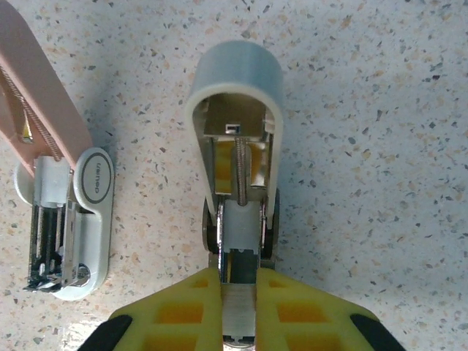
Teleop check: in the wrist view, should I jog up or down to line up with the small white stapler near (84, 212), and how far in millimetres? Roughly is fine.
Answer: Just 5 mm up.
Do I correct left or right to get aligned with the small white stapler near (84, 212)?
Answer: From what I can see, left.
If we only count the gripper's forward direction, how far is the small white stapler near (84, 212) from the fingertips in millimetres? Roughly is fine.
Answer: 34 mm in the pointing direction.
